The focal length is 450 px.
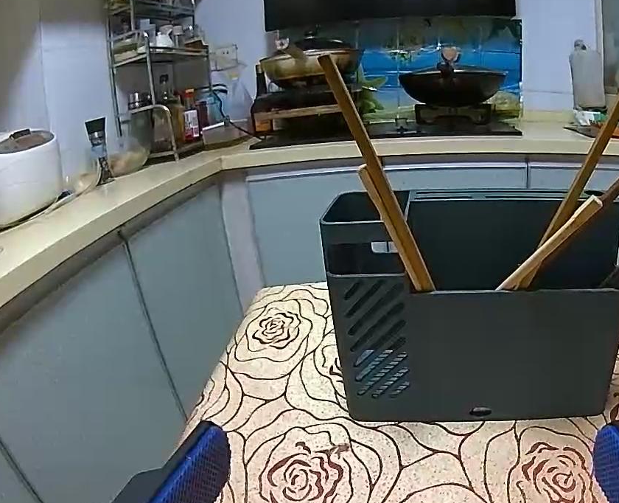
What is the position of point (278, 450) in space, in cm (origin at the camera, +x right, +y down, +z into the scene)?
(-2.9, 14.9, 32.4)

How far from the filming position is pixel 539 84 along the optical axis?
55.69 inches

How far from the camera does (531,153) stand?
101.0cm

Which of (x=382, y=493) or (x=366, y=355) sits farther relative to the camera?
(x=366, y=355)

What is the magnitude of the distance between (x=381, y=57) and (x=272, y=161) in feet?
2.190

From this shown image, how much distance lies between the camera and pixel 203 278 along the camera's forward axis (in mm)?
1134

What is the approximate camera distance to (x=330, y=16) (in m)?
1.406

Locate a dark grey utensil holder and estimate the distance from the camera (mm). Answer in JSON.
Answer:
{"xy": [483, 344], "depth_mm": 287}

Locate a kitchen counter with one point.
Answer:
(4, 270)

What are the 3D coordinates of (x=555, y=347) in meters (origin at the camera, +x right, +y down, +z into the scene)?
(0.167, 0.065, 0.273)

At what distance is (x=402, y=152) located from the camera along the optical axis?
109.3 cm

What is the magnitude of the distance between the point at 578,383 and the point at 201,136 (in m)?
1.418

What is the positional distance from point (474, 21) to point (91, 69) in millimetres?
1269

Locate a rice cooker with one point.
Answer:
(12, 178)

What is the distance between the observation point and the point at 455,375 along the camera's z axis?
30.2 centimetres

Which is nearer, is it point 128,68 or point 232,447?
point 232,447

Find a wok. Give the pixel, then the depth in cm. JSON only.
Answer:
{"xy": [454, 85], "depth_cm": 113.9}

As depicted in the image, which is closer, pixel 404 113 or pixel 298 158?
pixel 298 158

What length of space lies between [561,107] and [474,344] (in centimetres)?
150.7

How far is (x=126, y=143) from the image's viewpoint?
1352mm

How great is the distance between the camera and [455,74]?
1.108m
